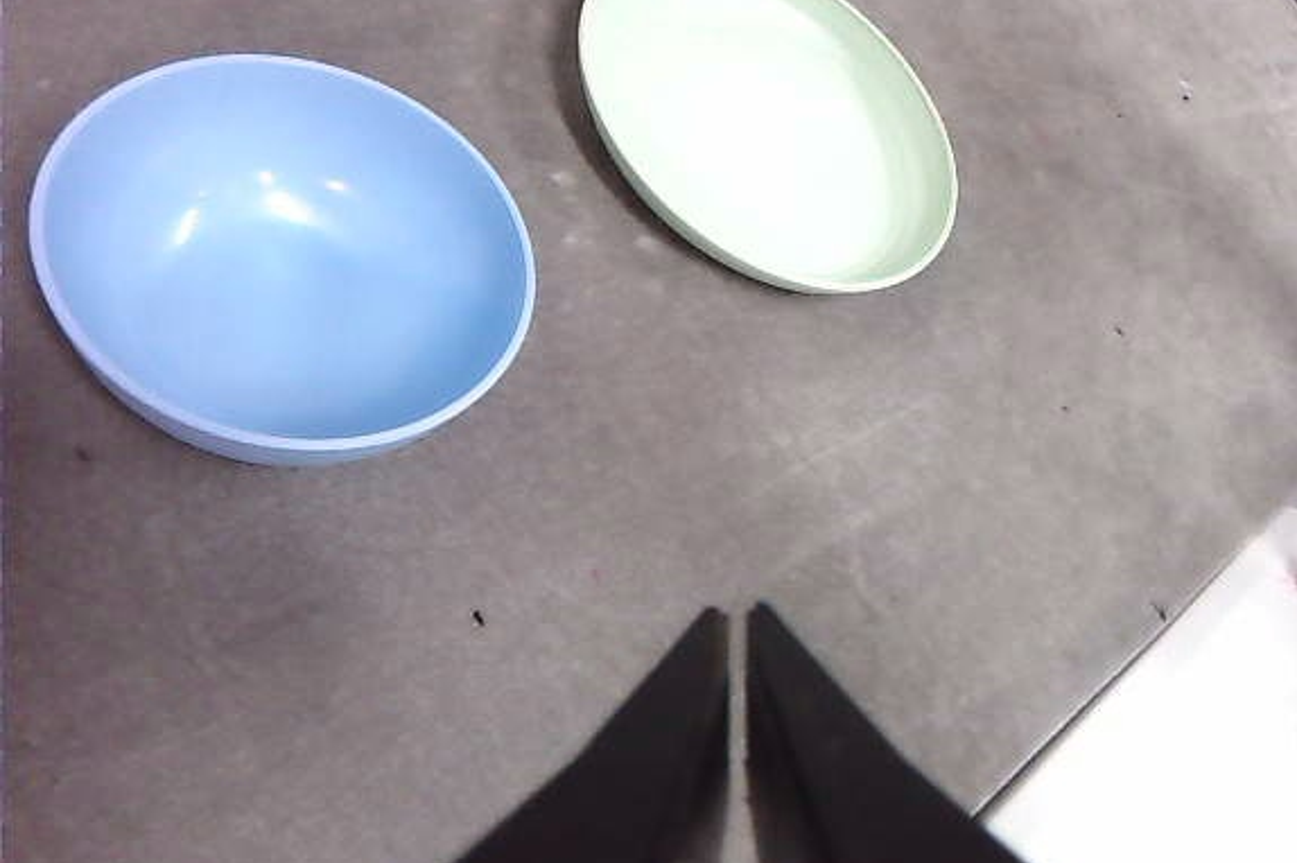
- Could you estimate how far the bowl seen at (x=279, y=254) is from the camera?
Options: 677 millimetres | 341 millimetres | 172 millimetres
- 341 millimetres
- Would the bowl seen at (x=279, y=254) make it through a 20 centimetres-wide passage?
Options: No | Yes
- Yes
